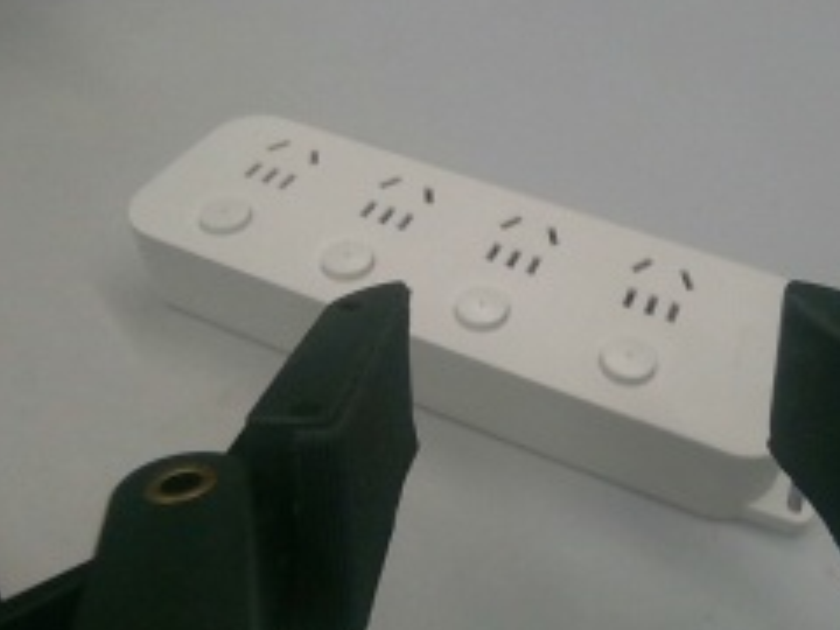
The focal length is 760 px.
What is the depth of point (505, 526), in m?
0.198
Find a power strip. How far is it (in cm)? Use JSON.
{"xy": [596, 334], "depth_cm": 20.4}
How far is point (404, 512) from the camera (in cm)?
19.9
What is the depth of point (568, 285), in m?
0.216
